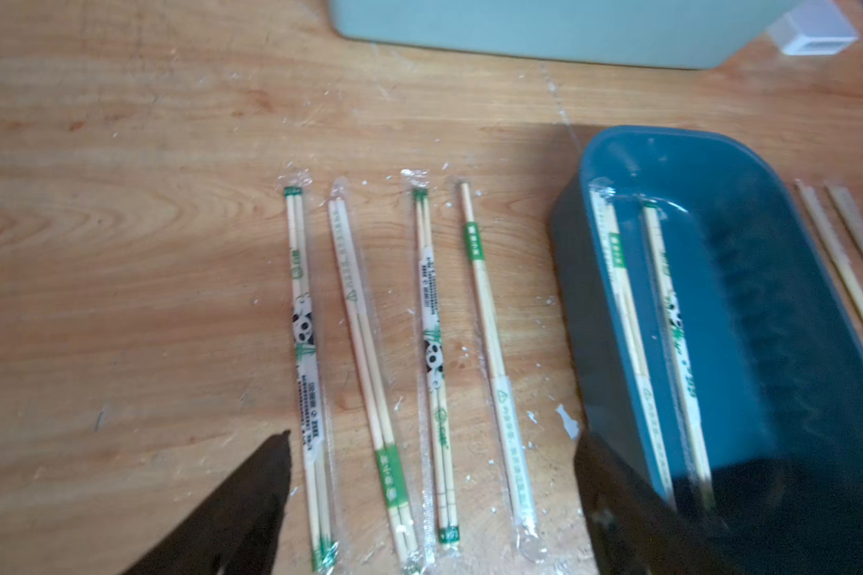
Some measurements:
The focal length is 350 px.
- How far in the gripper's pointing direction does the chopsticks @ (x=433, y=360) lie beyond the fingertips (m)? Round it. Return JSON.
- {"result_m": 0.10}
